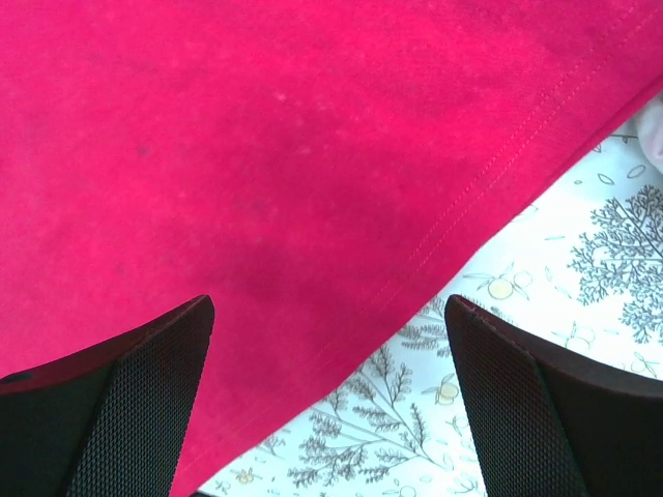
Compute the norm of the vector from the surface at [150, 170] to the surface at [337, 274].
0.104 m.
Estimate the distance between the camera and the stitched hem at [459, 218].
0.186 m.
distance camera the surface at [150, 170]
0.198 m.
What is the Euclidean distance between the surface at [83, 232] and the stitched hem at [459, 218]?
0.190 m.
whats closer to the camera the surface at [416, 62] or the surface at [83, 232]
The surface at [416, 62].
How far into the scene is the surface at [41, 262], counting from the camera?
0.219 m.
